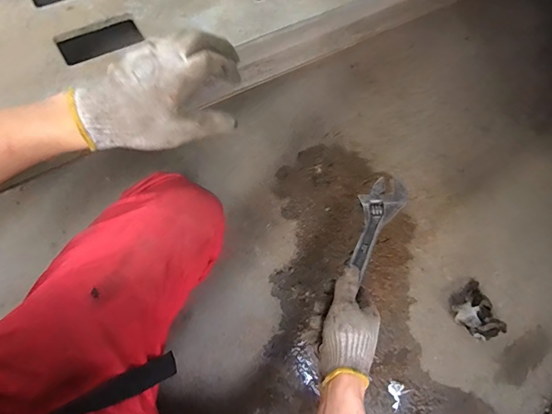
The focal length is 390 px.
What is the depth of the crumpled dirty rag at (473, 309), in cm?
81.0
